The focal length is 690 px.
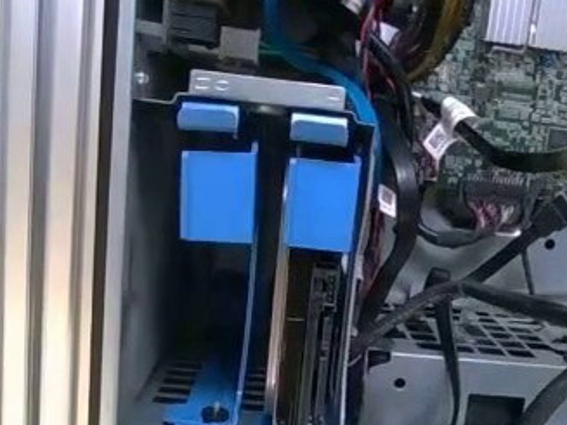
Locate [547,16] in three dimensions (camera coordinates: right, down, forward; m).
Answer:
(0.124, -0.092, 0.321)

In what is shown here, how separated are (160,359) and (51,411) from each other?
11.7 centimetres

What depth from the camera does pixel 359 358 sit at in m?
0.263

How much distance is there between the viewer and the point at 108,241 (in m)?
0.193

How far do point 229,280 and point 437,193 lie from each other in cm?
11.3

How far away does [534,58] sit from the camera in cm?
32.8

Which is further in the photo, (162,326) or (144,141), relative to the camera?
(162,326)

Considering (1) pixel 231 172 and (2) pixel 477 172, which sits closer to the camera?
(1) pixel 231 172

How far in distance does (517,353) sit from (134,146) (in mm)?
182

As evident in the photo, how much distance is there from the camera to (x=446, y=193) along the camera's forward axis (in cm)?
33.8

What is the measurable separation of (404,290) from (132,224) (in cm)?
18.3

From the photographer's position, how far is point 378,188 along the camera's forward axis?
0.819ft

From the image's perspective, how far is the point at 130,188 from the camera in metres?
0.196

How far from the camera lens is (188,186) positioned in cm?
20.0

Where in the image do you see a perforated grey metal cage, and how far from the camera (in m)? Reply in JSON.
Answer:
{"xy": [543, 346], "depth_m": 0.292}

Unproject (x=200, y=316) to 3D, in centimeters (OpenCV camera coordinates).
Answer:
(-4.1, 5.2, 34.3)

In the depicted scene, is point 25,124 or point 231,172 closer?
point 231,172

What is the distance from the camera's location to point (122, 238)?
7.57 inches

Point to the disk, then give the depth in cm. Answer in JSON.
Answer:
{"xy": [312, 318], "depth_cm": 21.1}
